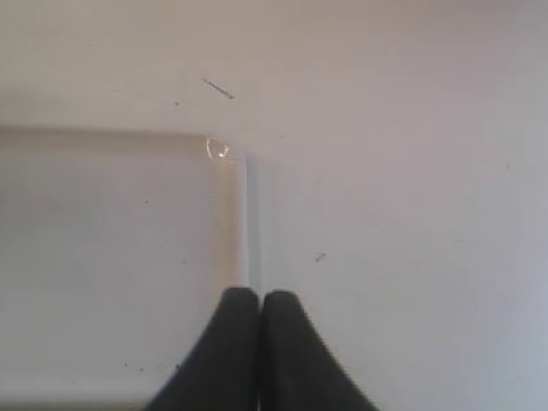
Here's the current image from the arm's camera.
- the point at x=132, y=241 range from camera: 13.7 inches.
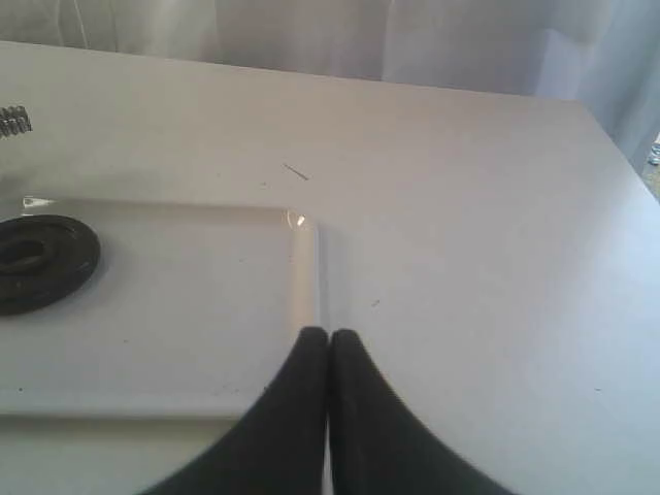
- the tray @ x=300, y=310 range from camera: 13.1 inches.
